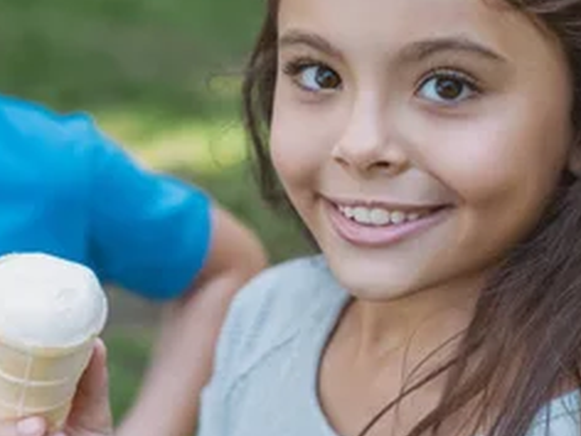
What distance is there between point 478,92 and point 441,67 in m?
0.04

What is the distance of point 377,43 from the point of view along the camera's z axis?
1680 mm

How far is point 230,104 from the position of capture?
7026mm

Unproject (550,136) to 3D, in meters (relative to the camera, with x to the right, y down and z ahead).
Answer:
(0.23, -0.07, 1.75)

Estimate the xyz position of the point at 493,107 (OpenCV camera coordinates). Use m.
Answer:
(0.18, -0.10, 1.70)

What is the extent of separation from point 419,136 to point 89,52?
238 inches

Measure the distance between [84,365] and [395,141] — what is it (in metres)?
0.36

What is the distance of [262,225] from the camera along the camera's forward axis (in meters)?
5.52

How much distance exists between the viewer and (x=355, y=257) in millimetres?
1748

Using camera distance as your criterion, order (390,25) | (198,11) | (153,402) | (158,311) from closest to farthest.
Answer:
(390,25) → (153,402) → (158,311) → (198,11)

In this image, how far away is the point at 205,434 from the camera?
2.05 metres

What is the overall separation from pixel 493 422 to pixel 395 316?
207mm

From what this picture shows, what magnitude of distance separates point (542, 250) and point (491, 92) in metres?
0.18

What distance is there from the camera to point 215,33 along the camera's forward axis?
8.35 meters

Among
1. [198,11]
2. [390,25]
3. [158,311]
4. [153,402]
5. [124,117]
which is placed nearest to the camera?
[390,25]

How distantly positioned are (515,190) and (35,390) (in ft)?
1.52

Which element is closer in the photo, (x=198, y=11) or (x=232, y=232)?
(x=232, y=232)

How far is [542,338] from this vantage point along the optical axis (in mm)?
1751

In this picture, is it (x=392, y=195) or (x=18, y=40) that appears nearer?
(x=392, y=195)

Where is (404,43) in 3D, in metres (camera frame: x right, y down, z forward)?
(0.10, -0.15, 1.67)

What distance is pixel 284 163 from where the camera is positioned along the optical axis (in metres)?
1.78

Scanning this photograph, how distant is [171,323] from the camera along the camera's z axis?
2.64m
